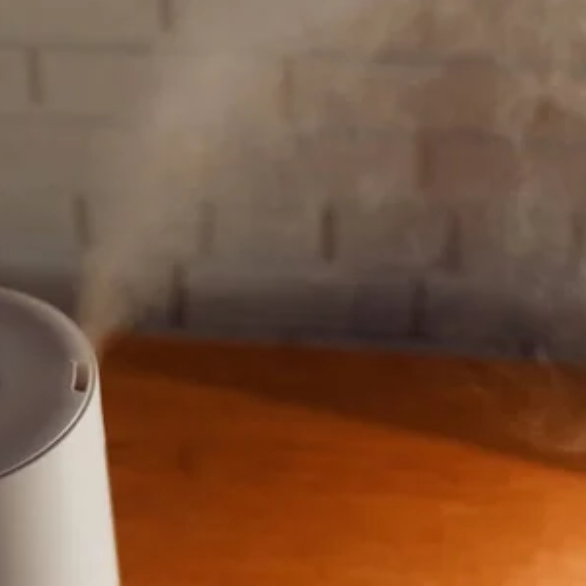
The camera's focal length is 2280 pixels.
### What distance is the brick at [299, 12] from the camera at?
[1] 0.34 m
[2] 1.91 m
[3] 1.07 m
[4] 0.60 m
2

